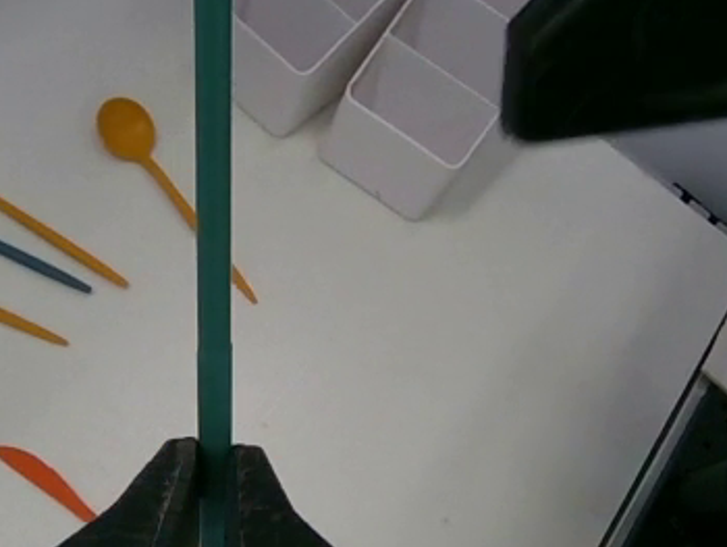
(1) I'm trying to figure out if the spot at pixel (466, 186) or the spot at pixel (615, 73) is closer to the camera. Which?
Solution: The nearer one is the spot at pixel (615, 73).
(2) In terms of distance from the camera, does the spot at pixel (703, 129) exceed the spot at pixel (462, 475)? Write 1 for yes and 0 for no.
Solution: 1
(3) Check whether the distance from the camera to the spot at pixel (605, 537) exceeds 10 inches. Write 1 for yes and 0 for no.
Solution: 1
